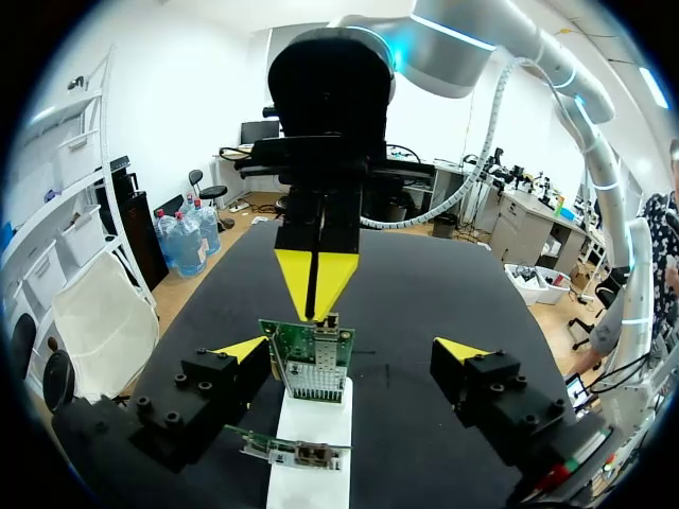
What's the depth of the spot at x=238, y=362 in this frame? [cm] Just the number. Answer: 7.1
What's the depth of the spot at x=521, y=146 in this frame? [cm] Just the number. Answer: 207.0
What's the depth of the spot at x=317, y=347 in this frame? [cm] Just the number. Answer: 14.6
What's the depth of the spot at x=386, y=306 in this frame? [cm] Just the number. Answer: 36.7
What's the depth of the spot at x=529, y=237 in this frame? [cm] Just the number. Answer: 141.2
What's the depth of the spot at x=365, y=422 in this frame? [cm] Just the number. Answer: 20.5
